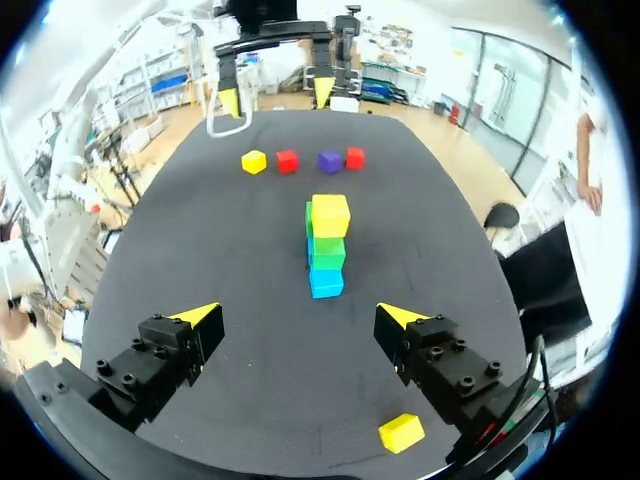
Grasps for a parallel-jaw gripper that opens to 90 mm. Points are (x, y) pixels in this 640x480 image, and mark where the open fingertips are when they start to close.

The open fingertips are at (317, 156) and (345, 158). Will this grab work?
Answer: No

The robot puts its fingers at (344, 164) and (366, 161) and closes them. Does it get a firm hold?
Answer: Yes

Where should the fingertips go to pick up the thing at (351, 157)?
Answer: [[341, 159], [366, 162]]

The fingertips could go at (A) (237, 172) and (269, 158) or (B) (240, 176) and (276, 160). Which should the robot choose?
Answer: A

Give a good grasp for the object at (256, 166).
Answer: [[237, 168], [270, 162]]

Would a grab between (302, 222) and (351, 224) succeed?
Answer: Yes

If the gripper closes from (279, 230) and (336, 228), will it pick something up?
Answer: No

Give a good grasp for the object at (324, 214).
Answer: [[292, 240], [363, 239]]

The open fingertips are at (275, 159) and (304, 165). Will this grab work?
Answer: Yes

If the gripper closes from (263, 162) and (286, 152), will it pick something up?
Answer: No

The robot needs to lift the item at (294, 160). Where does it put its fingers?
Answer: [[272, 167], [300, 162]]

